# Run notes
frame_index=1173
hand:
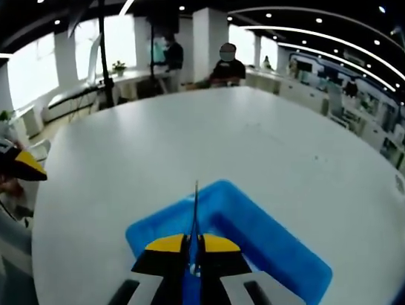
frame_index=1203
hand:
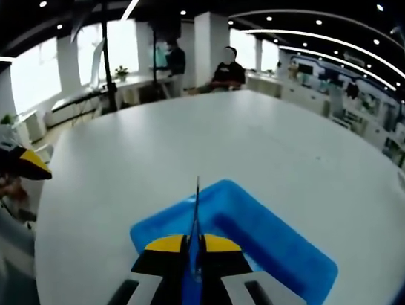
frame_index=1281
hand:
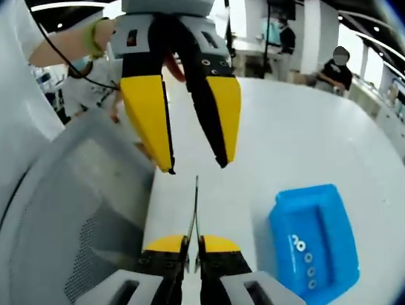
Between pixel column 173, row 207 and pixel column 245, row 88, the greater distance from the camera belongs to pixel column 245, row 88.
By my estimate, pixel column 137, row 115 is 0.066 m from the camera.
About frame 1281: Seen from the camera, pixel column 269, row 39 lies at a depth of 1.335 m.
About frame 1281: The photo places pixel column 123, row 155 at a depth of 0.239 m.
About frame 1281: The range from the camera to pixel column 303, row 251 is 0.164 m.
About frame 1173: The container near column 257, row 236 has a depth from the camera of 0.140 m.
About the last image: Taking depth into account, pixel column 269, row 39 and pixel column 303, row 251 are 1.951 m apart.
